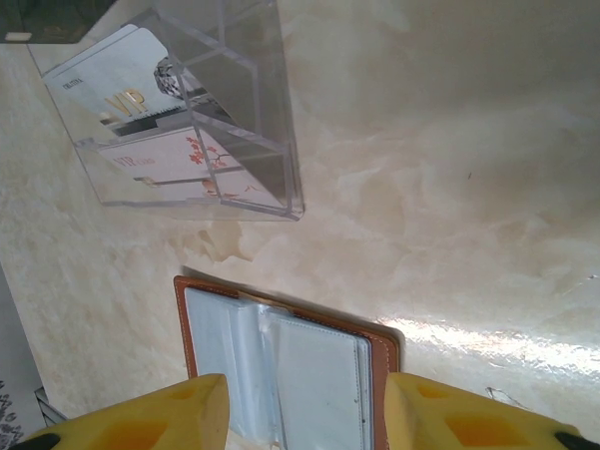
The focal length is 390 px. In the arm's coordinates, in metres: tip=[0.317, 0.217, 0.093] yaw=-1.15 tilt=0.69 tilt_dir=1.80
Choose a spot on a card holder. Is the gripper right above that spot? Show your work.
Card holder: at (299, 373)
Going straight down, the gripper lands at: (438, 280)
Offset right in the picture ~ -0.063 m
Offset up in the picture ~ -0.066 m
Picture right, in the arm's axes = (cos(yaw), sin(yaw)) = (cos(-1.15), sin(-1.15)) = (0.408, -0.913)
Picture up, in the arm's axes = (-sin(yaw), cos(yaw)) = (0.913, 0.408)
Move = offset right * picture right + offset up * picture up = -0.063 * (0.408, -0.913) + (-0.066) * (0.913, 0.408) = (-0.086, 0.031) m
New position = tip + move = (0.317, 0.217) + (-0.086, 0.031) = (0.231, 0.248) m
Length of the move = sqrt((-0.086)**2 + 0.031**2) = 0.091 m
Lined up (within 0.02 m)? 0.091 >= 0.02, so no
